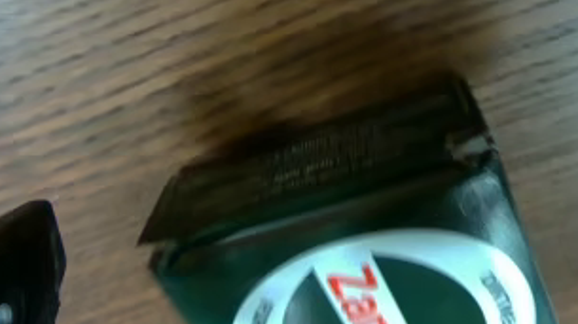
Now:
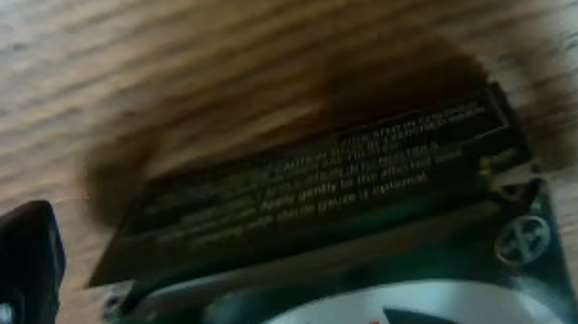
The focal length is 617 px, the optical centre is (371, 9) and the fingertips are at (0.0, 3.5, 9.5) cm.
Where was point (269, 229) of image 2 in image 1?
[280, 196]
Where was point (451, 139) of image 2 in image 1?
[423, 122]
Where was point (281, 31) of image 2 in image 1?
[287, 39]
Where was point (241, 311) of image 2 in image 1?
[259, 260]
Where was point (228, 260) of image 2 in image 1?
[247, 220]
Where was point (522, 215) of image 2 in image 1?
[477, 176]
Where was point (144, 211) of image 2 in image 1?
[179, 188]
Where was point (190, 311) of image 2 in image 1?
[218, 262]
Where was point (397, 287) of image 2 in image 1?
[382, 236]
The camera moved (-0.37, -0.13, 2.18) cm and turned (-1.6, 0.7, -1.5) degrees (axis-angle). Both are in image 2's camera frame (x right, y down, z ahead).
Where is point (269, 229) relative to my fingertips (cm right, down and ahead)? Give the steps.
Match in image 1: (280, 196)
Lens distortion: small
Without the rotation = (280, 196) rotated by (1.6, -0.7, 1.5) degrees = (268, 175)
Parallax in y = 175 - 229 = -54 px
Pixels from centre = 175 - 9 = 166 px
Depth = (focal length * move down - pixels from centre * move ahead) / parallax = (617 * (-0.13) - 166 * 2.18) / (-54) = (-80.21 - 361.88) / (-54) = -442.09 / (-54) = 8.2 cm
Right of the camera = (x - centre x) * depth / focal length = (269 - 371) * 8.2 / 617 = -1.4 cm
Down from the camera = (y - centre y) * depth / focal length = (229 - 9) * 8.2 / 617 = 2.9 cm
Offset = (right, down, depth) - fingertips = (-1.4, 2.9, 8.2) - (0.0, 3.5, 9.5) = (-1.4, -0.6, -1.3) cm
Between the fingers? maybe
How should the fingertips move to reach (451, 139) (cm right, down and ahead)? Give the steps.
Match in image 1: (423, 122)
Lens distortion: small
Without the rotation = (423, 122) rotated by (1.6, -0.7, 1.5) degrees = (412, 105)
Parallax in x = 412 - 451 = -39 px
Pixels from centre = 412 - 371 = 41 px
Depth = (focal length * move right - pixels from centre * move ahead) / parallax = (617 * (-0.37) - 41 * 2.18) / (-39) = (-228.29 - 89.38) / (-39) = -317.67 / (-39) = 8.1 cm
Right of the camera = (x - centre x) * depth / focal length = (451 - 371) * 8.1 / 617 = 1.1 cm
Down from the camera = (y - centre y) * depth / focal length = (139 - 9) * 8.1 / 617 = 1.7 cm
Offset = (right, down, depth) - fingertips = (1.1, 1.7, 8.1) - (0.0, 3.5, 9.5) = (1.1, -1.8, -1.4) cm
Between the fingers? no
